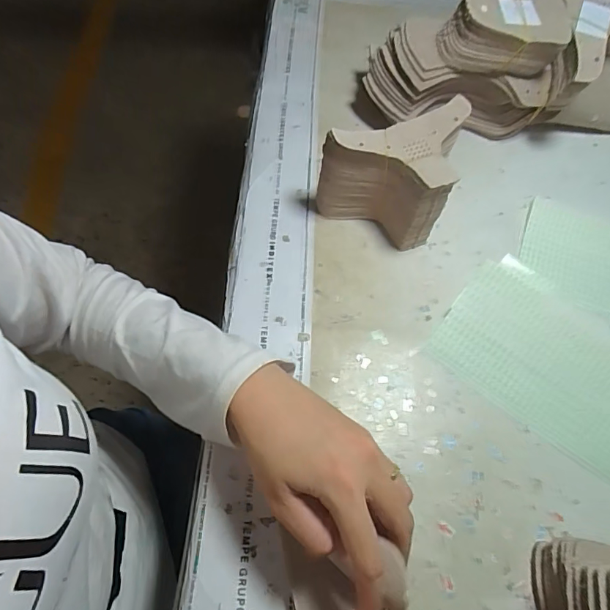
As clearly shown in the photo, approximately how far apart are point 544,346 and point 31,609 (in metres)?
0.354

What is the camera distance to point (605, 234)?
1.415ft

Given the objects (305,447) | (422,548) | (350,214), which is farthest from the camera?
(350,214)

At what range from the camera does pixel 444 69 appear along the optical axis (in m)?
0.428

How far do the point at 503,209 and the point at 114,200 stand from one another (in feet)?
4.834

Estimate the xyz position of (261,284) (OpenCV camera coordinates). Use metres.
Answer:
(-0.037, -0.017, 0.381)

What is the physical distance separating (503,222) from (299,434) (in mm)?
312

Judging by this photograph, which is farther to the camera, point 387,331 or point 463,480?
point 387,331

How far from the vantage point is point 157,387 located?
0.316 m

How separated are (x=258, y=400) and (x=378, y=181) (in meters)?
0.219

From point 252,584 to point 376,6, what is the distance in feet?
2.168

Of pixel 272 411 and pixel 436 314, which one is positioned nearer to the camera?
pixel 272 411

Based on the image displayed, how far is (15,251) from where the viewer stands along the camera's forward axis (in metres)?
0.278

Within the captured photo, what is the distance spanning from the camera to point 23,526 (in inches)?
7.25

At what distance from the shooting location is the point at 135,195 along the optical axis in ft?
5.210

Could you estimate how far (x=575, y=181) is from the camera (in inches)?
18.50

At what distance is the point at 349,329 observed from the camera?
0.367m

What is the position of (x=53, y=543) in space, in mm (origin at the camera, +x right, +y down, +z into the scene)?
(-111, 106, 197)

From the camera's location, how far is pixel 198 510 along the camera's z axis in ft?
0.968

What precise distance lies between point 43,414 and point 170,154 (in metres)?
1.525

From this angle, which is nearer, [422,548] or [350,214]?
[422,548]

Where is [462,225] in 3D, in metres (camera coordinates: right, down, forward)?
(0.150, -0.076, 0.430)

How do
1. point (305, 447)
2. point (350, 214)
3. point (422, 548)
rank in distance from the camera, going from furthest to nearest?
point (350, 214) → point (422, 548) → point (305, 447)
